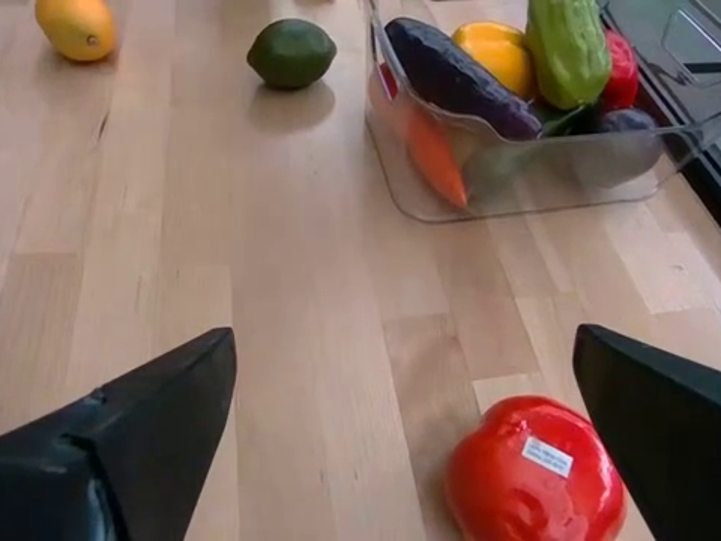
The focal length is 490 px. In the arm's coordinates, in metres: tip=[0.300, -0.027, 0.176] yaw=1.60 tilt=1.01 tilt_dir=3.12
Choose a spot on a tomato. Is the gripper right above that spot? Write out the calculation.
Tomato: pixel (518, 498)
Going straight down, the gripper lands at: (344, 514)
Offset right in the image ≈ 0.071 m
Offset up in the image ≈ -0.003 m
Image right, in the arm's axes = (cos(yaw), sin(yaw)) = (cos(1.60), sin(1.60)) = (-0.029, 1.000)
Image up, in the arm's axes = (-sin(yaw), cos(yaw)) = (-1.000, -0.029)
Move = offset right × image right + offset up × image up = 0.071 × (-0.029, 1.000) + (-0.003) × (-1.000, -0.029) = (0.001, 0.071) m
Target = tip + move = (0.300, -0.027) + (0.001, 0.071) = (0.301, 0.044) m
Length of the move = √(0.001² + 0.071²) = 0.071 m
Lined up (within 0.02 m)? 0.071 ≥ 0.02, so no
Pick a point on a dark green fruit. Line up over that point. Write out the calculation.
Dark green fruit: pixel (290, 54)
Going straight down, the gripper lands at: (344, 514)
Offset right in the image ≈ -0.050 m
Offset up in the image ≈ 0.332 m
Image right, in the arm's axes = (cos(yaw), sin(yaw)) = (cos(1.60), sin(1.60)) = (-0.029, 1.000)
Image up, in the arm's axes = (-sin(yaw), cos(yaw)) = (-1.000, -0.029)
Move = offset right × image right + offset up × image up = -0.050 × (-0.029, 1.000) + 0.332 × (-1.000, -0.029) = (-0.331, -0.060) m
Target = tip + move = (0.300, -0.027) + (-0.331, -0.060) = (-0.031, -0.087) m
Length of the move = √((-0.331)² + (-0.060)²) = 0.336 m
Lined up before moving (within 0.02 m)? 0.336 ≥ 0.02, so no
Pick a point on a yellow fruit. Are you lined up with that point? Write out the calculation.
Yellow fruit: pixel (77, 23)
Going straight down, the gripper lands at: (344, 514)
Offset right in the image ≈ -0.229 m
Offset up in the image ≈ 0.355 m
Image right, in the arm's axes = (cos(yaw), sin(yaw)) = (cos(1.60), sin(1.60)) = (-0.029, 1.000)
Image up, in the arm's axes = (-sin(yaw), cos(yaw)) = (-1.000, -0.029)
Move = offset right × image right + offset up × image up = -0.229 × (-0.029, 1.000) + 0.355 × (-1.000, -0.029) = (-0.348, -0.239) m
Target = tip + move = (0.300, -0.027) + (-0.348, -0.239) = (-0.048, -0.266) m
Length of the move = √((-0.348)² + (-0.239)²) = 0.422 m
Lined up (within 0.02 m)? 0.422 ≥ 0.02, so no
